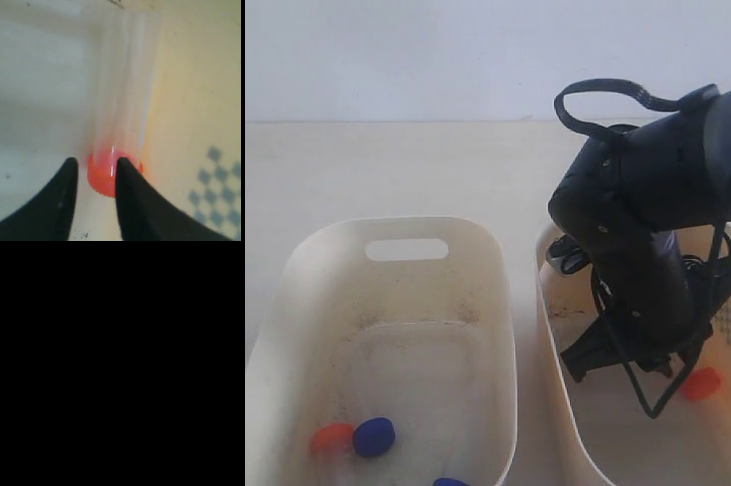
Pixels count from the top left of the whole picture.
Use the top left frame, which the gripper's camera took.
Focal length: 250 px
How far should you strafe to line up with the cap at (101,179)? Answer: right by 0.002 m
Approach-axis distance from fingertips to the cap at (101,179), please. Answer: approximately 0.023 m
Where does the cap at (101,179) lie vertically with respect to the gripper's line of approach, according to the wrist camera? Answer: down by 0.019 m
